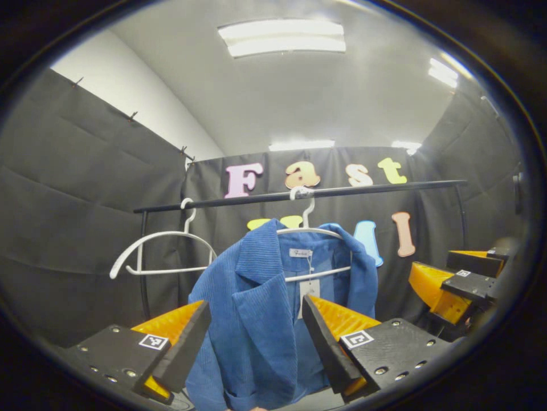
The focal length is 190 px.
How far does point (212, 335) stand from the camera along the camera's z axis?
0.608ft

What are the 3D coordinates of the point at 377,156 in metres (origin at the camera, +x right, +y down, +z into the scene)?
(0.737, -0.382, 1.084)

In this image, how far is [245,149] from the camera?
3.278 m

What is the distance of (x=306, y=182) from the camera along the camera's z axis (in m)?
1.154

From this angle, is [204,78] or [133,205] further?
[204,78]

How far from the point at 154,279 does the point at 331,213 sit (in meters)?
1.057

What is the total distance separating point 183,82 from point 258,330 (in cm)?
284.0

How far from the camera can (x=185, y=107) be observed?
7.016 feet

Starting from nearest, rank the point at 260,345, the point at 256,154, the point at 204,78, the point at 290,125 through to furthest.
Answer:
the point at 260,345 < the point at 256,154 < the point at 204,78 < the point at 290,125

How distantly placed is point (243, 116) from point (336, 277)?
9.145 ft

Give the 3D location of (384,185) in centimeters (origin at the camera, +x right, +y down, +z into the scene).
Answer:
(24.2, -4.8, 34.0)

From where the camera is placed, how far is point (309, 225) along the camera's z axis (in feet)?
3.074

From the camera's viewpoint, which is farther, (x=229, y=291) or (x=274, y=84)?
(x=274, y=84)

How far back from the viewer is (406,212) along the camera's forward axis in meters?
0.831

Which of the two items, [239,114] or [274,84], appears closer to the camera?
[274,84]

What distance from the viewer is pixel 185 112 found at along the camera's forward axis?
208.6cm

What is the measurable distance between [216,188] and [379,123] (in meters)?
2.571

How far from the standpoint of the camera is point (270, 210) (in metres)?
1.065

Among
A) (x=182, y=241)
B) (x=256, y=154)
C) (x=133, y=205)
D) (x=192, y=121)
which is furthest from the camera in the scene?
(x=192, y=121)

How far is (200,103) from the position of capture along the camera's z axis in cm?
213.7

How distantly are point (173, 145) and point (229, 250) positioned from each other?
1.511 meters

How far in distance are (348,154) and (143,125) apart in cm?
154.4

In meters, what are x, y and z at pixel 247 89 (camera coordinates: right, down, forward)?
(-0.290, -1.746, 1.950)
